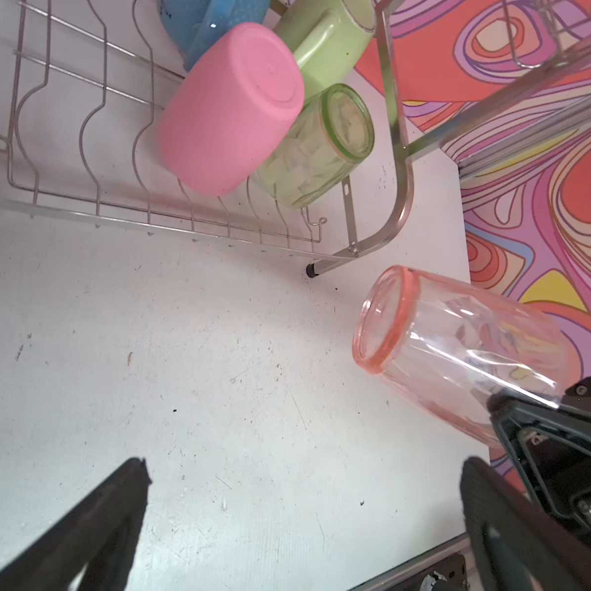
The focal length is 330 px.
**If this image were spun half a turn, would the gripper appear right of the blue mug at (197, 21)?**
No

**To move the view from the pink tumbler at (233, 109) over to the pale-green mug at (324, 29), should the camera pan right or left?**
Right

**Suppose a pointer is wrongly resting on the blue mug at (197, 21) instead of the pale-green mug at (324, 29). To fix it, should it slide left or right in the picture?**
Right

